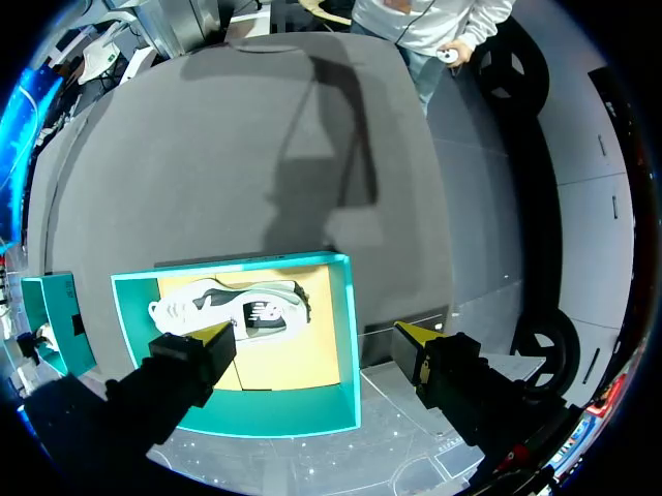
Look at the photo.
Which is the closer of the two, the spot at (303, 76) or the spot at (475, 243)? The spot at (303, 76)
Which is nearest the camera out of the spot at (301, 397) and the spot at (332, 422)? The spot at (332, 422)
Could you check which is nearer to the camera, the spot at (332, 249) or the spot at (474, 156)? The spot at (332, 249)
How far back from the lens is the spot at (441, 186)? 43.6 cm
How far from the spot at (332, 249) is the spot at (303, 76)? 40.3 cm
